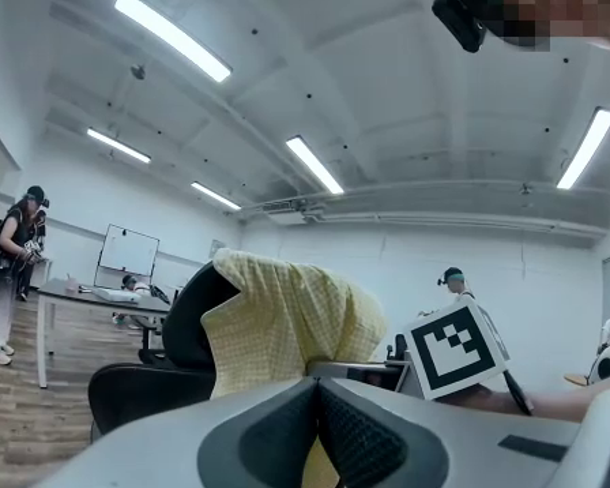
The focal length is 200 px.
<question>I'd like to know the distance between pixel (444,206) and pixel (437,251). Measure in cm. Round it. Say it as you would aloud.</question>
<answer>ninety-four centimetres</answer>
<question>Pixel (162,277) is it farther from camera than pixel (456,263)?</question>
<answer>yes</answer>
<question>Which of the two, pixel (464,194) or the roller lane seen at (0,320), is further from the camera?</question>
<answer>not found</answer>
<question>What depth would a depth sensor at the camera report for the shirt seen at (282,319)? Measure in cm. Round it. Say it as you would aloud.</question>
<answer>twenty-one centimetres</answer>
